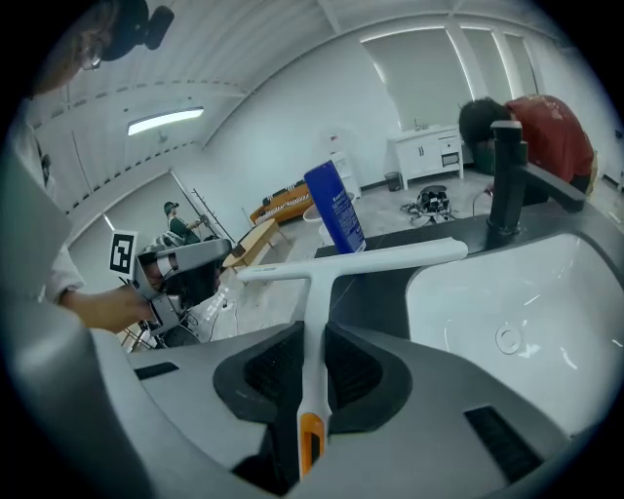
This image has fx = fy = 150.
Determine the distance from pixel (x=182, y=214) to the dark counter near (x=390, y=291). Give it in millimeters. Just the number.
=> 4145
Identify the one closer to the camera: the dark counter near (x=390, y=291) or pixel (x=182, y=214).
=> dark counter near (x=390, y=291)
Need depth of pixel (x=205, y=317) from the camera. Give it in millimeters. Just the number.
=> 1833
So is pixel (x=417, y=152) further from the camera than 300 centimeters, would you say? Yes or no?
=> No
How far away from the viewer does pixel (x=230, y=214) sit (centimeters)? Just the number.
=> 365.2
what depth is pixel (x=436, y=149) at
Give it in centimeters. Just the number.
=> 149.3
